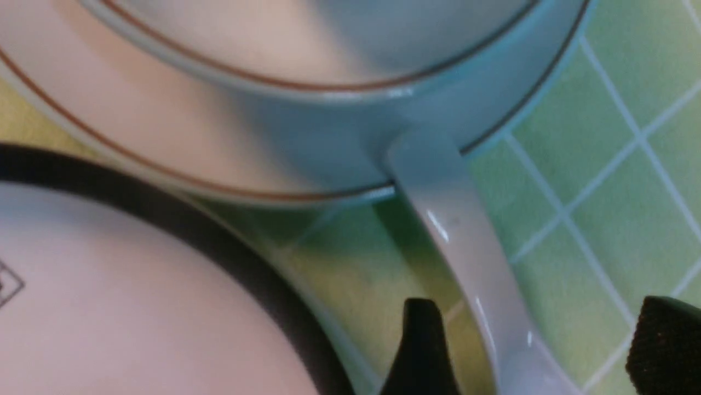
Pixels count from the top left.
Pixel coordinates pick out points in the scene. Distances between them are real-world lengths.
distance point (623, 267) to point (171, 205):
15.0 cm
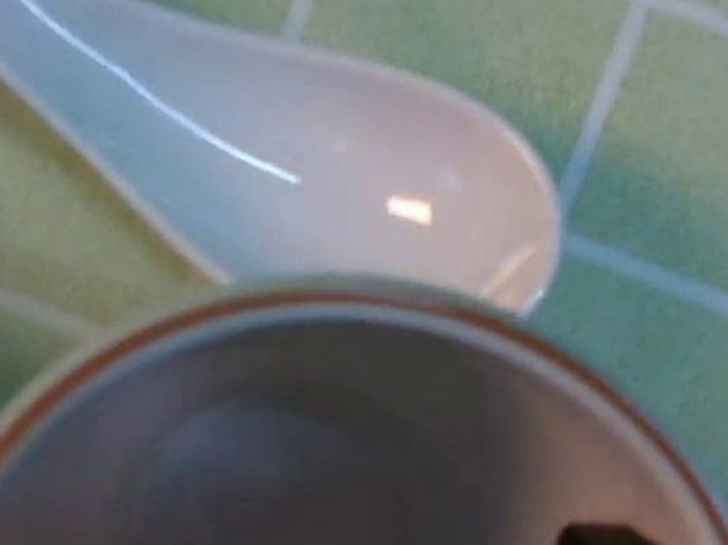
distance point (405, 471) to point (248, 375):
2.2 cm
